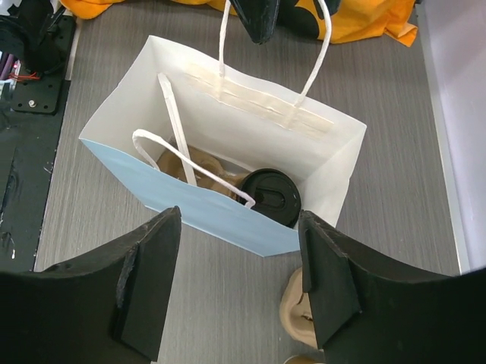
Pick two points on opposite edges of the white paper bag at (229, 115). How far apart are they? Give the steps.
Real size ≈ 20.9 cm
Edges: (128, 72), (353, 169)
Size in pixels = sqrt((353 - 128)^2 + (169 - 72)^2) = 245 px
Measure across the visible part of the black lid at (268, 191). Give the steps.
Real size ≈ 8.1 cm
Edges: (244, 178), (300, 208)
Size in pixels = sqrt((300 - 244)^2 + (208 - 178)^2) = 64 px
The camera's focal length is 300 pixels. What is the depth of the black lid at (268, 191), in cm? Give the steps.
Distance = focal length * real size / size in pixels = 300 * 8.1 / 64 = 38.0 cm
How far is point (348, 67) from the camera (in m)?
0.608
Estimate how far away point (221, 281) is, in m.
0.466
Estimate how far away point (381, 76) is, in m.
0.614
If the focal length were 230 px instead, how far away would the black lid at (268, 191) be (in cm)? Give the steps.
Distance = focal length * real size / size in pixels = 230 * 8.1 / 64 = 29.1 cm
